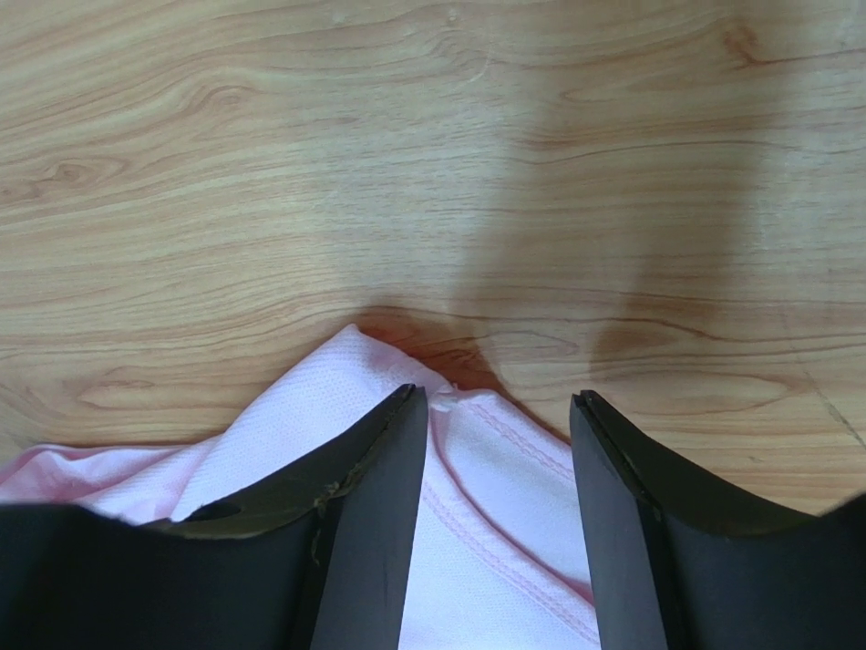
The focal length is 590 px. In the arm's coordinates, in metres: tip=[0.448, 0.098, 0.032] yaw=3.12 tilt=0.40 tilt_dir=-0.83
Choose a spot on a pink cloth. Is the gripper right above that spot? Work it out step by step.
Pink cloth: pixel (499, 580)
Where the gripper would land: (510, 361)
Gap right in the picture ≈ -0.001 m
Gap up in the picture ≈ -0.087 m
Picture right, in the arm's axes = (cos(yaw), sin(yaw)) = (cos(3.12), sin(3.12)) = (-1.000, 0.022)
Picture up, in the arm's axes = (-sin(yaw), cos(yaw)) = (-0.022, -1.000)
Move = gap right × picture right + gap up × picture up = -0.001 × (-1.000, 0.022) + (-0.087) × (-0.022, -1.000) = (0.003, 0.087) m
Target = tip + move = (0.448, 0.098) + (0.003, 0.087) = (0.451, 0.185) m
Length of the move = √(0.003² + 0.087²) = 0.087 m
Lined up (within 0.02 m)? 0.087 ≥ 0.02, so no
